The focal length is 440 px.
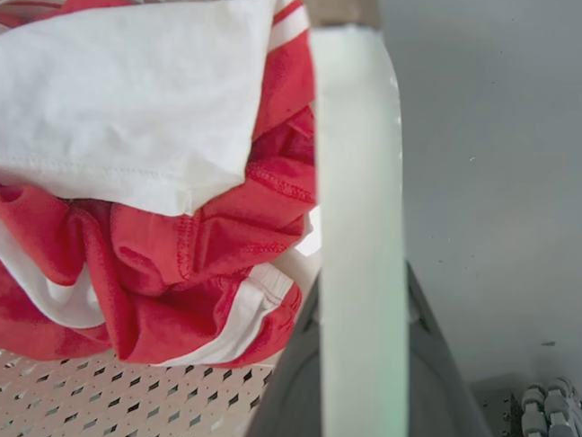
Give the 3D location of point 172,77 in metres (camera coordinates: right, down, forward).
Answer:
(-0.050, -0.061, 0.204)

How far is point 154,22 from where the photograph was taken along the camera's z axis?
0.670 feet

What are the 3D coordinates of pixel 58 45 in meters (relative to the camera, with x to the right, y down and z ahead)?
(-0.101, -0.076, 0.213)

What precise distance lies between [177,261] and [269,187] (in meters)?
0.052

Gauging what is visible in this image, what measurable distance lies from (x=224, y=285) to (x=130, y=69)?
0.104m

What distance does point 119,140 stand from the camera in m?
0.213

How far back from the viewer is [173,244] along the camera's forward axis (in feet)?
0.670

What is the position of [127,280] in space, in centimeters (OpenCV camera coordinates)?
(-7.5, 2.9, 21.7)

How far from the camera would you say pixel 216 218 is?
0.214m

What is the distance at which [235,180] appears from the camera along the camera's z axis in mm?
203

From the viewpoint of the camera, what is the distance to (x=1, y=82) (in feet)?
0.709

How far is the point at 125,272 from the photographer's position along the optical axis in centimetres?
21.6

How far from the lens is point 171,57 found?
0.202 meters

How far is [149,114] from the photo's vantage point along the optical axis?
210 mm
